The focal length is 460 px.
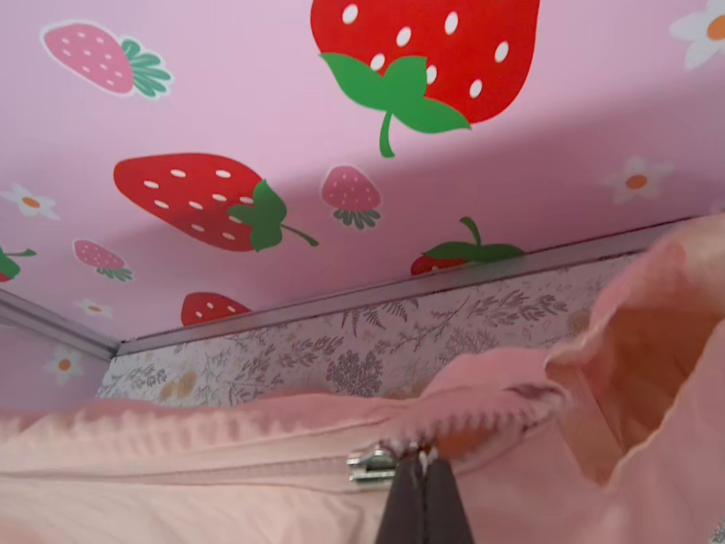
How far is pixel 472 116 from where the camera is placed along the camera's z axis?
37.7cm

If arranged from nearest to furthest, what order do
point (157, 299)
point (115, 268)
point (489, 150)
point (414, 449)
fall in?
point (414, 449), point (489, 150), point (115, 268), point (157, 299)

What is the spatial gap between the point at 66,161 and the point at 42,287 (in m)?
0.345

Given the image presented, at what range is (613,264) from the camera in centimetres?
43.3

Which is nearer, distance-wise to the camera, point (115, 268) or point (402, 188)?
point (402, 188)

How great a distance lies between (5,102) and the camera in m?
0.474

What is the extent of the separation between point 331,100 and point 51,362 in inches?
29.67

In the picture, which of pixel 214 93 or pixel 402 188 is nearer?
pixel 214 93

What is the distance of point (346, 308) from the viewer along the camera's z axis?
0.623 metres

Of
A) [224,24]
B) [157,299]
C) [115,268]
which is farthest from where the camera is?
[157,299]

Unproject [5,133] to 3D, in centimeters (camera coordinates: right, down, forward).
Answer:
(-35.7, -13.5, 51.3)

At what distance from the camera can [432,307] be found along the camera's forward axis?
53.9 centimetres

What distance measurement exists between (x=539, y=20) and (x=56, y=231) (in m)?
0.636

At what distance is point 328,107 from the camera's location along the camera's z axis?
0.401m

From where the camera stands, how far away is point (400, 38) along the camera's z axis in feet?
1.090

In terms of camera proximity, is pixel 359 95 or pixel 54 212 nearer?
pixel 359 95

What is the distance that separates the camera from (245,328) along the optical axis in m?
0.740

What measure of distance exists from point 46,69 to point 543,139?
0.437 meters

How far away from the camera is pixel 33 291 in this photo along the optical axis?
2.675 feet

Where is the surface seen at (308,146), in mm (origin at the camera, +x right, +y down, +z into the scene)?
(-49, -114, 446)

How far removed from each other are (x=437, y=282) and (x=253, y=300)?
0.303 m

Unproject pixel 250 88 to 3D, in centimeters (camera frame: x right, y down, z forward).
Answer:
(-9.3, -14.8, 40.1)

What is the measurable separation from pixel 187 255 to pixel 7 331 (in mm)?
401
